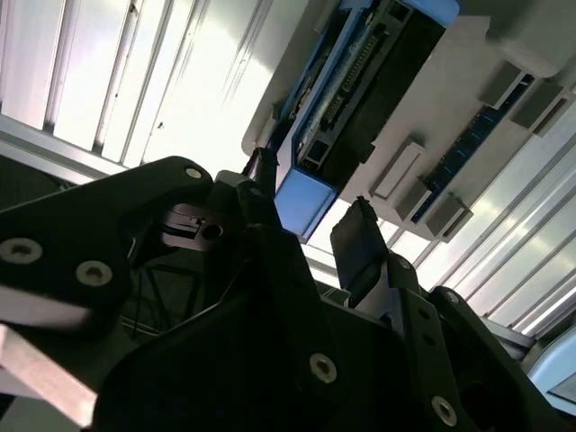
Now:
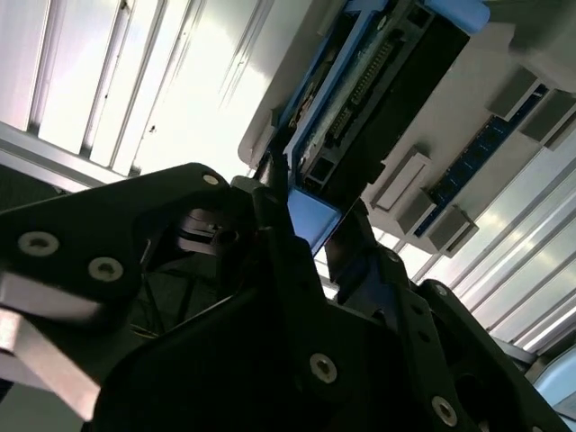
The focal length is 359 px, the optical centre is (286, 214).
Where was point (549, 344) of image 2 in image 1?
[547, 328]
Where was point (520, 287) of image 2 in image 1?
[517, 272]
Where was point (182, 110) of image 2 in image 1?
[188, 106]
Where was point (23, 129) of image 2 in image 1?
[39, 127]
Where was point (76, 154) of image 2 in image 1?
[89, 150]
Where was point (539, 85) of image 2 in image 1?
[525, 75]
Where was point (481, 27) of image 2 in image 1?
[453, 19]
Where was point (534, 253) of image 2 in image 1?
[528, 239]
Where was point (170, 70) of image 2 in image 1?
[176, 69]
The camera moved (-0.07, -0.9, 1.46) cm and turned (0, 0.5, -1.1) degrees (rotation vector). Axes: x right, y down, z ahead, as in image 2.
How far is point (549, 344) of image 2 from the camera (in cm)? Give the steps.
Match in image 1: (547, 328)
Lens distortion: small
Corrected for the turn = (547, 328) rotated by (0, -0.5, 1.1) degrees = (540, 332)
Shift in y = 332 - 344 = -12 px
Pixels from centre = 332 - 214 = 118 px
Depth = (focal length * move down - pixels from centre * move ahead) / shift = (359 * (-0.9) - 118 * 1.46) / (-12) = (-323.1 - 172.28) / (-12) = -495.38 / (-12) = 41.3 cm
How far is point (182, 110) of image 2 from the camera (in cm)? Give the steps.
Match in image 1: (188, 106)
Lens distortion: small
Corrected for the turn = (188, 106) rotated by (0, -0.5, 1.1) degrees = (187, 104)
Shift in y = 104 - 110 = -6 px, too small to triangulate
Estimated depth ≈ 27.0 cm
